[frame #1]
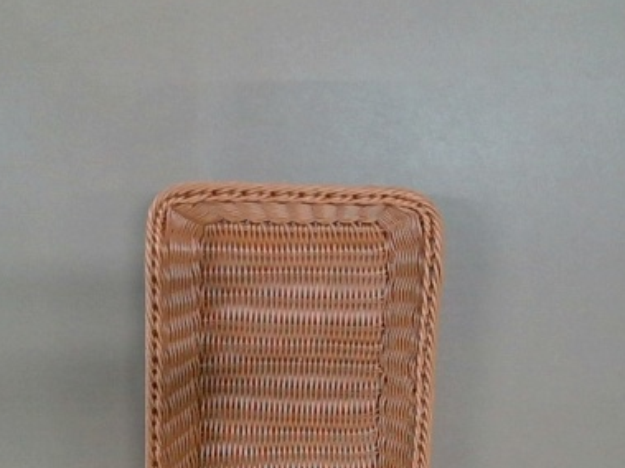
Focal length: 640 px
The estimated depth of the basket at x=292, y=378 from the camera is 588mm.
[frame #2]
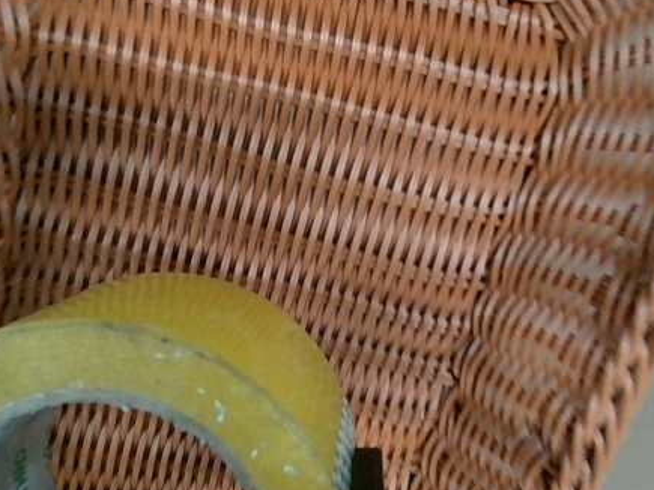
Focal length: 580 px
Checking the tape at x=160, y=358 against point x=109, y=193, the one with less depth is the tape at x=160, y=358.
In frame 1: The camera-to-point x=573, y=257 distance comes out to 579mm.
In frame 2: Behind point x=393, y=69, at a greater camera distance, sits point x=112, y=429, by 39mm.
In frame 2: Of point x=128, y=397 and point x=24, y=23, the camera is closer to point x=128, y=397.
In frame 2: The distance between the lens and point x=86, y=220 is 215mm.
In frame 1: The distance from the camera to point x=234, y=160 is 578mm.
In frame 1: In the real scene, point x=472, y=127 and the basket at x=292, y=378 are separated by 280mm, point to point.
